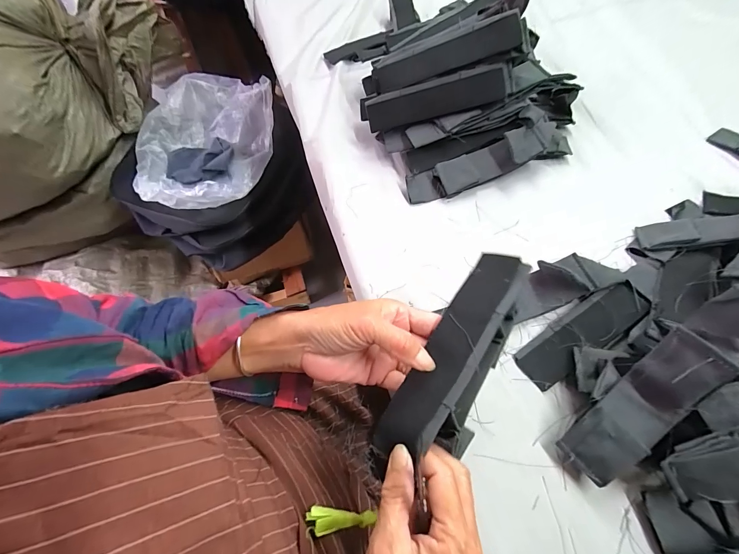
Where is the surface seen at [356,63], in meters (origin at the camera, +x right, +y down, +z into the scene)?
(-0.025, -0.411, 0.646)

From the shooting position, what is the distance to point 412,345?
9.64 inches

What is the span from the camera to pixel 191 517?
0.512 ft

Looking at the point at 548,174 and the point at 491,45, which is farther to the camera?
the point at 548,174

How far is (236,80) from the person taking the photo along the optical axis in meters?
0.905

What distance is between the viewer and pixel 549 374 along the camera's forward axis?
0.343 metres

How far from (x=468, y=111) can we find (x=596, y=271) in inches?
10.40

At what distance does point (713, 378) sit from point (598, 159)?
357 mm

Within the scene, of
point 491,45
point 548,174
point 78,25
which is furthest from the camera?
point 78,25

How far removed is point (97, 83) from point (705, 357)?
4.324ft

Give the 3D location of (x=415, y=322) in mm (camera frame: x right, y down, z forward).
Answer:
(39, 38, 281)

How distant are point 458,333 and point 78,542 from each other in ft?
0.764

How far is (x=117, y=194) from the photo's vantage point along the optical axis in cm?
89.6

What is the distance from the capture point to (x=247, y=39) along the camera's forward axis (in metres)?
1.312

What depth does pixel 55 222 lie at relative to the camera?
1.016m

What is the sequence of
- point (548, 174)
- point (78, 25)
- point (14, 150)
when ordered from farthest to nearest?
point (78, 25), point (14, 150), point (548, 174)

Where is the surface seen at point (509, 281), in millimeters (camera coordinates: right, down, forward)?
(111, 4, 267)

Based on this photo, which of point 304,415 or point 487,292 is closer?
point 487,292

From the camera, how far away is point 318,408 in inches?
14.89

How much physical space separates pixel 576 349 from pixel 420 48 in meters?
0.438

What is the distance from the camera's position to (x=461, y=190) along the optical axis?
0.470 m

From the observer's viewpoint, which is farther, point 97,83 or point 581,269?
point 97,83

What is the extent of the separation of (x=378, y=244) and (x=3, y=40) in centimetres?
101.6
